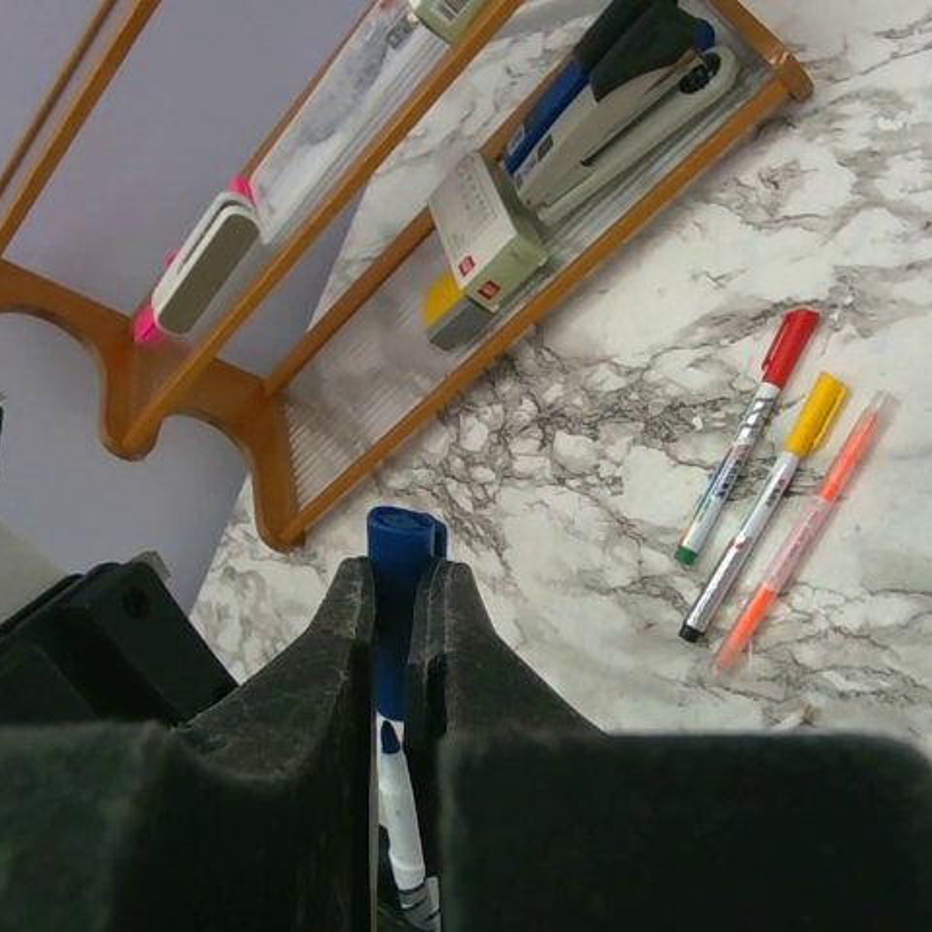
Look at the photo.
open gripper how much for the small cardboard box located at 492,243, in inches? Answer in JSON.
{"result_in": 2.4}

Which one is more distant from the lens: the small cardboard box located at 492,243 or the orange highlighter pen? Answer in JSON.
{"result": "small cardboard box"}

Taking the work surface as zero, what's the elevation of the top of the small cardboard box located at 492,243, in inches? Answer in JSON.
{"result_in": 1.9}

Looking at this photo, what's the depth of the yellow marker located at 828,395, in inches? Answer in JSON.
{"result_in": 15.6}

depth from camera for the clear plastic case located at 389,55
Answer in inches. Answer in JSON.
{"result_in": 20.2}

